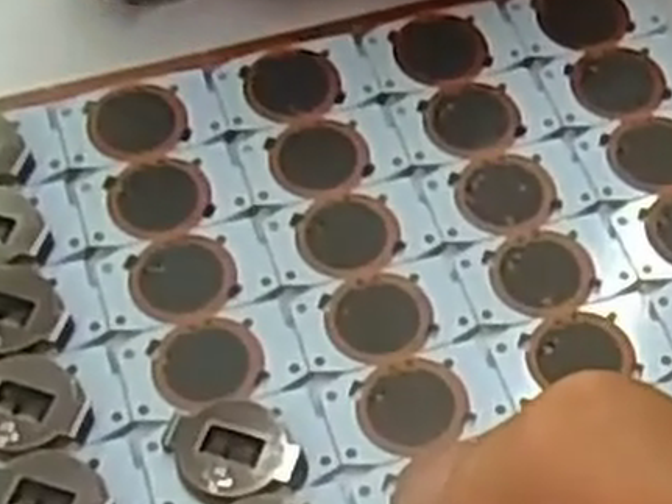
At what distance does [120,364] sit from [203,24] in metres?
0.083

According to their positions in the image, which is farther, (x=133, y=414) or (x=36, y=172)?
(x=36, y=172)

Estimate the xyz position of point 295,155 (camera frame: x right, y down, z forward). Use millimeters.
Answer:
(-7, -18, 233)

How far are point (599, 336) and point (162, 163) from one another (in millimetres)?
86

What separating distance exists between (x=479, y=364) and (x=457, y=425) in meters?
0.012

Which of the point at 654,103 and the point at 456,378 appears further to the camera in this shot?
the point at 654,103

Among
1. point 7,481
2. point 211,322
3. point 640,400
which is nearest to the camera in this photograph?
point 640,400

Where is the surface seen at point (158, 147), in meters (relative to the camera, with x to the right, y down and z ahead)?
(-0.033, -0.019, 0.234)

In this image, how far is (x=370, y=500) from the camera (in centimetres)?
19.2

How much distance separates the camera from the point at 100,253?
221mm

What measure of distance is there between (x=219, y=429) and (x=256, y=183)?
0.169ft

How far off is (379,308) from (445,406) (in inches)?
0.87

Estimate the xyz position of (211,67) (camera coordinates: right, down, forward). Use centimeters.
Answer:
(-2.4, -3.5, 24.4)

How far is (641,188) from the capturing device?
22.6 centimetres

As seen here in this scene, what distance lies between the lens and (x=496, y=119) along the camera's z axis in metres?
0.236

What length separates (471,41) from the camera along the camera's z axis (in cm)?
24.7

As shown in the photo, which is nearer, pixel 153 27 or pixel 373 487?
pixel 373 487

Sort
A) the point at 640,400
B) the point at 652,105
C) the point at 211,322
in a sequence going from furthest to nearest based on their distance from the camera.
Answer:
1. the point at 652,105
2. the point at 211,322
3. the point at 640,400

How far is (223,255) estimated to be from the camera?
0.724ft

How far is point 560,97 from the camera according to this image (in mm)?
238

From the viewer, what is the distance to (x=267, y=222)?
0.224 metres

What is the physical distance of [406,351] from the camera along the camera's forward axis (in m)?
0.208
